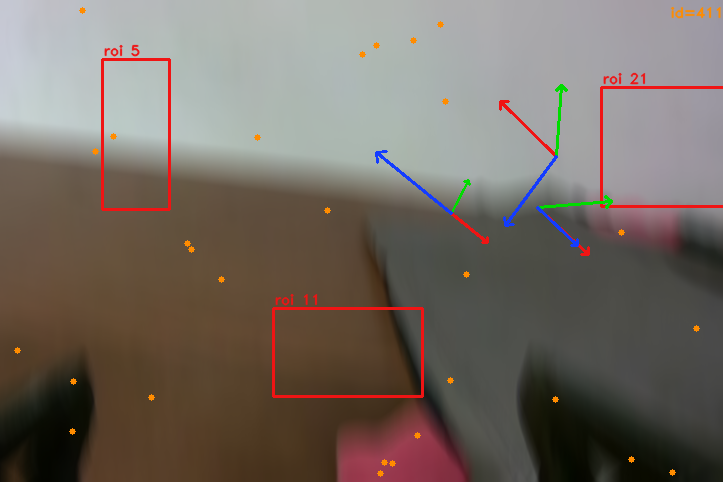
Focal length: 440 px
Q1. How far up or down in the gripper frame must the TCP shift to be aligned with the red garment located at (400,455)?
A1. Jog 0.140 m down.

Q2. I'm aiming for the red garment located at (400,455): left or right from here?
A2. Right, that's it.

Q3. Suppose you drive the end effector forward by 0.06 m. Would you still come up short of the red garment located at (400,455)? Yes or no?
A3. Yes.

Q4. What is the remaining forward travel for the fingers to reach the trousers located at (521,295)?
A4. About 0.240 m, forward only.

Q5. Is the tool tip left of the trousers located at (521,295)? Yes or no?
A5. Yes.

